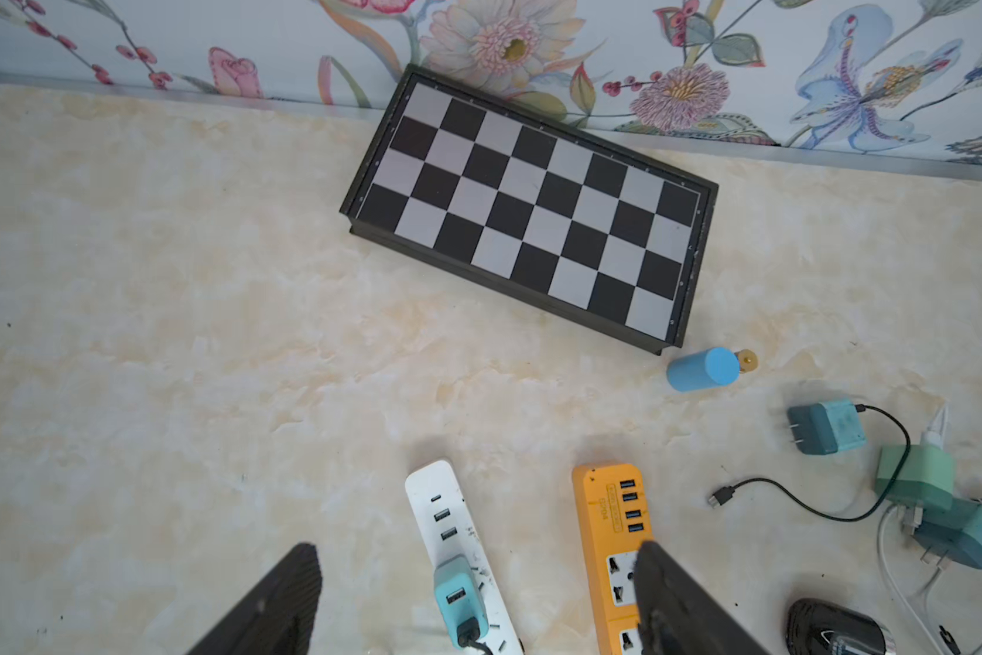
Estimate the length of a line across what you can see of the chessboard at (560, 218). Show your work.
True size: about 31.2 cm
Endpoints: (372, 144), (697, 273)
Size in the image = sqrt((697 - 372)^2 + (273 - 144)^2) = 350 px
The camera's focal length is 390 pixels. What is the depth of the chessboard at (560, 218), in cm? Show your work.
Distance from the camera = focal length * true size / size in the image = 390 * 31.2 / 350 = 34.8 cm
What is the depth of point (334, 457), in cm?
33.6
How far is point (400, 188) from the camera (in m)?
0.350
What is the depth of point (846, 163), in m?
0.440
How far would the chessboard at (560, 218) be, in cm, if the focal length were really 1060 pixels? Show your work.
Distance from the camera = focal length * true size / size in the image = 1060 * 31.2 / 350 = 94.5 cm
